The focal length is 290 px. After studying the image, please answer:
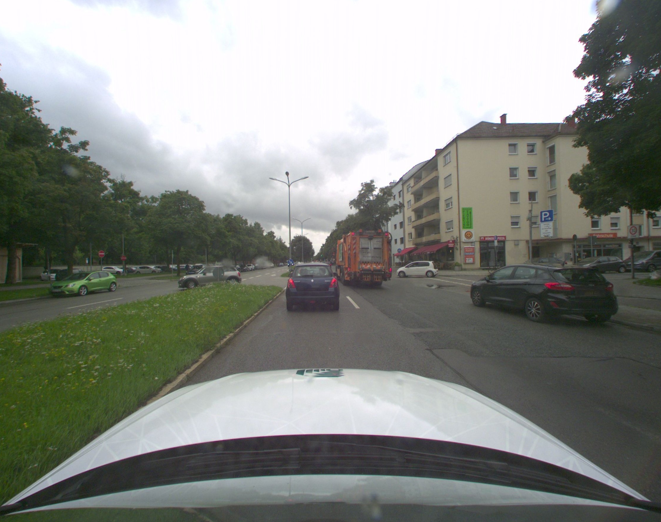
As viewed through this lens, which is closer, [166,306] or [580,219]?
[166,306]

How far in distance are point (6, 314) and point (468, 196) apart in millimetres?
36810

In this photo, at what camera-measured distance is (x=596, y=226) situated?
33.0m

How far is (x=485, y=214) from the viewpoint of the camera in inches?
1302

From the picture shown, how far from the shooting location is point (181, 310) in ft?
25.0

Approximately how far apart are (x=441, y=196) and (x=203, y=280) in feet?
103

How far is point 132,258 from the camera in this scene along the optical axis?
70.4m

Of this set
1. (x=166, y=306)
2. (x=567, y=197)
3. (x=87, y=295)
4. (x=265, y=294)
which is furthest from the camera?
(x=567, y=197)

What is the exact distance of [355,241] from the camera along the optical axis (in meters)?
16.0

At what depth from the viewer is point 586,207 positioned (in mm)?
17232

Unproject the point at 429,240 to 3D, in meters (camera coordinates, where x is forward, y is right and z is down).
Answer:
(40.73, 13.63, -2.83)

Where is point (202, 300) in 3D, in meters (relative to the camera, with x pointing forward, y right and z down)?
(8.83, -4.07, 1.22)

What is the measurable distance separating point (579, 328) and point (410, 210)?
144ft

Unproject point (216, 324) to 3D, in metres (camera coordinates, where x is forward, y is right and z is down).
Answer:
(5.61, -2.29, 1.24)

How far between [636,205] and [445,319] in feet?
57.2

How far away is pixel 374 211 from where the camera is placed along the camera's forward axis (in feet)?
124

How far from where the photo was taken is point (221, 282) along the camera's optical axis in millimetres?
17519

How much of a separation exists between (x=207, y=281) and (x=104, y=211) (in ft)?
32.3

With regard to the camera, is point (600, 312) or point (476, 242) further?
point (476, 242)

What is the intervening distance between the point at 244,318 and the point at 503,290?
733 cm

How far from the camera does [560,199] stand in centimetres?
3213

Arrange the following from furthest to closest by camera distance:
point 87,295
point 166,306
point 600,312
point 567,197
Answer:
point 567,197 → point 87,295 → point 166,306 → point 600,312
